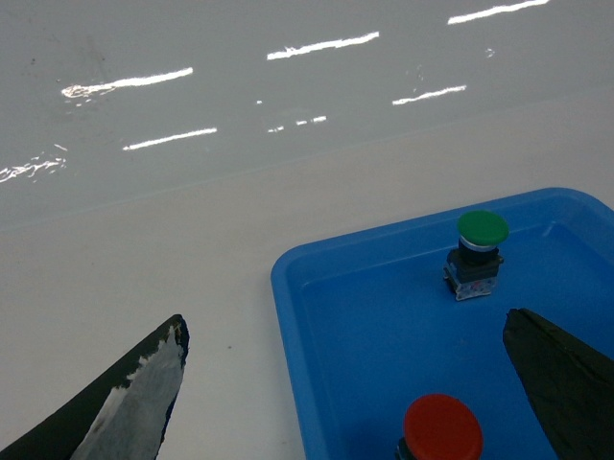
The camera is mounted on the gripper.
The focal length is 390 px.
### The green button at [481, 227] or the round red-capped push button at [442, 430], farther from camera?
green button

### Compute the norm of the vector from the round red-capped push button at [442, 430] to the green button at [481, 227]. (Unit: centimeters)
15.9

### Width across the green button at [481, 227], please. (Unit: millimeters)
37

